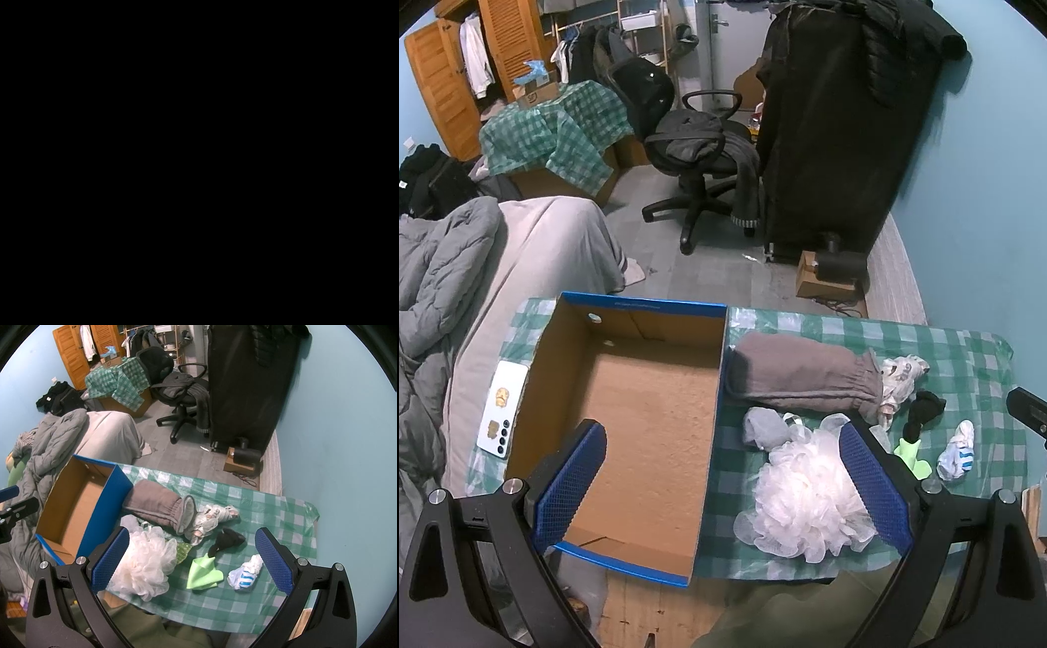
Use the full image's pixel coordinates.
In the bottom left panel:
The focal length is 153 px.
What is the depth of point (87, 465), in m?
0.416
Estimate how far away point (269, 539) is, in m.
0.087
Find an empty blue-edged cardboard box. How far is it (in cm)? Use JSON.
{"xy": [74, 504], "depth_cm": 41.6}
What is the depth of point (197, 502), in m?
0.410
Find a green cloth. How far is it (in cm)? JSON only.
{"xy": [203, 573], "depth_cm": 29.5}
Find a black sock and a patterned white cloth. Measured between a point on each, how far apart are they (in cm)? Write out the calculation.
Black sock: pixel (225, 540), depth ~ 32.9 cm
Patterned white cloth: pixel (213, 519), depth ~ 34.2 cm
Difference in the image plane ~ 5.6 cm
Depth difference = 34.2 - 32.9 = 1.3 cm
Total distance = sqrt(difference in the image plane**2 + depth difference**2) = sqrt(5.6**2 + 1.3**2) = 5.7 cm
